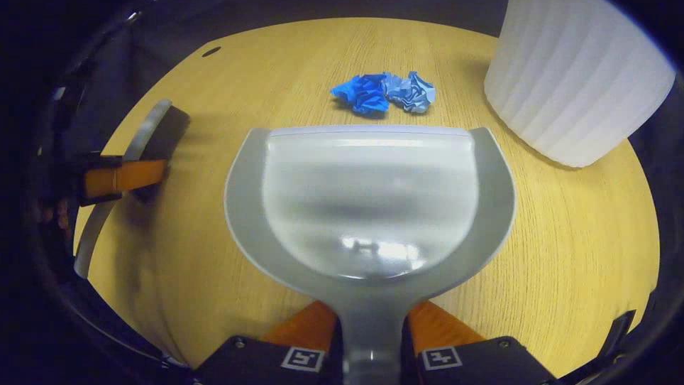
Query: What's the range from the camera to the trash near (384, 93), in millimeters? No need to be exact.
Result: approximately 242 mm
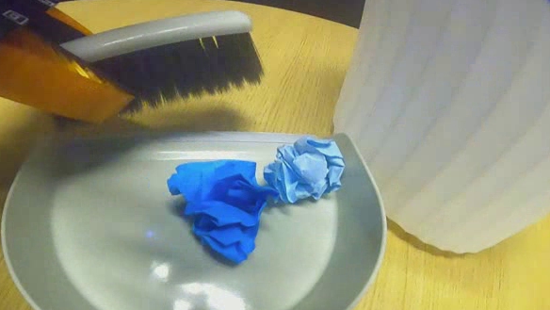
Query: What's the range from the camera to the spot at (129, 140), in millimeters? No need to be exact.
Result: approximately 183 mm
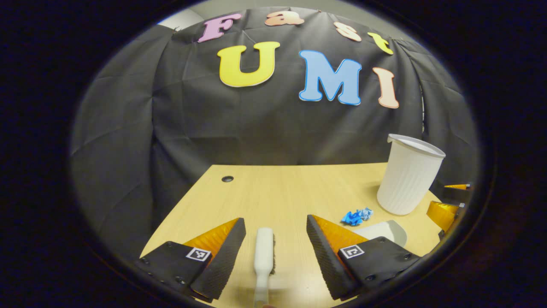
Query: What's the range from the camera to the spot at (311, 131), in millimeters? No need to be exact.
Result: approximately 546 mm
